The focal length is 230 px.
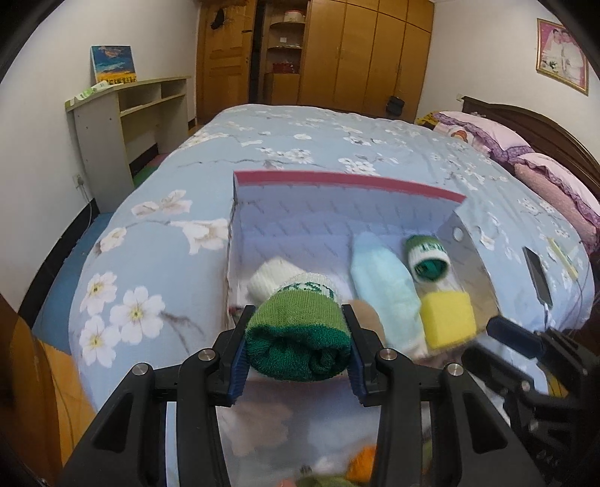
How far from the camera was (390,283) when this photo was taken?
0.702 ft

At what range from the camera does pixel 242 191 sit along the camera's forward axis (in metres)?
0.209

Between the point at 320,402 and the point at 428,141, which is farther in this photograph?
the point at 428,141

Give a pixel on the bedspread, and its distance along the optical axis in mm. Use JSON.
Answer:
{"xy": [158, 240], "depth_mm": 242}

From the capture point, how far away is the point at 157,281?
0.206 meters

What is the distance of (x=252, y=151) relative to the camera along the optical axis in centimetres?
47.7

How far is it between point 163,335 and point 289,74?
9.964 ft

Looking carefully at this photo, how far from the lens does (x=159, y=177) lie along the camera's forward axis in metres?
0.370

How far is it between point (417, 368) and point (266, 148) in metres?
0.529

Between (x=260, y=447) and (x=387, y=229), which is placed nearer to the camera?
(x=260, y=447)

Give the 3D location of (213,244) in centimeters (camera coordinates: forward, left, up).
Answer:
(24.5, 9.7, 0.8)

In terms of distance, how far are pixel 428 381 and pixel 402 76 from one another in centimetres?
332.0

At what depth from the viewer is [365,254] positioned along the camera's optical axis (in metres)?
0.240

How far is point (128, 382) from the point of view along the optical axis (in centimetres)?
5.4

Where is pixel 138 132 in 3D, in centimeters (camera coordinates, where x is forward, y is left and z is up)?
(134.6, 131.7, 96.8)

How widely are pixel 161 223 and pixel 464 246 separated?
15.67 inches

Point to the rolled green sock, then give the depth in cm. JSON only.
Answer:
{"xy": [300, 337], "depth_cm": 8.5}

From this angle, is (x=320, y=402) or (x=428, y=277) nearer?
(x=320, y=402)

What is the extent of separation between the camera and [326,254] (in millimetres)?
261
